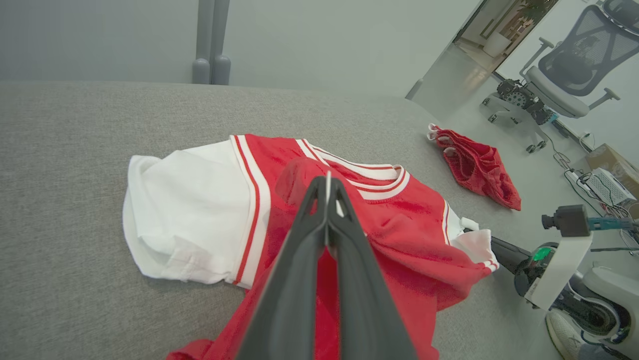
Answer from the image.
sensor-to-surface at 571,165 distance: 202.6 cm
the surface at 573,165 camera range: 202.5 cm
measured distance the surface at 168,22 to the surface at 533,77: 220.3 cm
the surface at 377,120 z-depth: 43.4 cm
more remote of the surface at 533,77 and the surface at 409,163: the surface at 533,77
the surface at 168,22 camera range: 46.7 cm
